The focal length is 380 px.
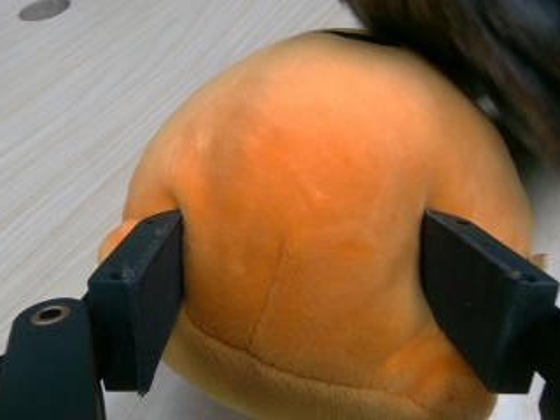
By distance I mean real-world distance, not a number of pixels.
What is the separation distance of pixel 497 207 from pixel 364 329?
47 mm

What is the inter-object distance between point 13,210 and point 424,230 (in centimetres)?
21.4

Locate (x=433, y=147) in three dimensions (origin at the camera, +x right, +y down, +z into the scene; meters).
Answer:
(0.035, -0.014, 0.088)

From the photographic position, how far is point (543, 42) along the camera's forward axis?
87 millimetres

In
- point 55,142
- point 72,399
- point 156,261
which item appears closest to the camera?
point 72,399

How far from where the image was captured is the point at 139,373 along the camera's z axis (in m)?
0.07

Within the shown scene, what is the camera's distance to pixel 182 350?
91 millimetres

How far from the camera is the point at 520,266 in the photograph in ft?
0.23

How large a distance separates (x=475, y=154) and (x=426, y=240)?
26 millimetres

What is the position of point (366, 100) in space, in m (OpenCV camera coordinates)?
(0.020, -0.025, 0.086)

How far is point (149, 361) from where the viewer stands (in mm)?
70

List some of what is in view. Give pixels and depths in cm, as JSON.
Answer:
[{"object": "ball", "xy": [317, 217], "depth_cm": 8.1}]

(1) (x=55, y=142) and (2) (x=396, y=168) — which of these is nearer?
(2) (x=396, y=168)

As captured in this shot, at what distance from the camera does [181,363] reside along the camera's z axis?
93 mm

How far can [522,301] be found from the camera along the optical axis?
66 mm

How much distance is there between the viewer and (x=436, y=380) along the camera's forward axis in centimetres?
8.1

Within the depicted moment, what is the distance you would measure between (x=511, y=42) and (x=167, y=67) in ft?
0.80

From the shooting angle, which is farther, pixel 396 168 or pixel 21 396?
pixel 396 168
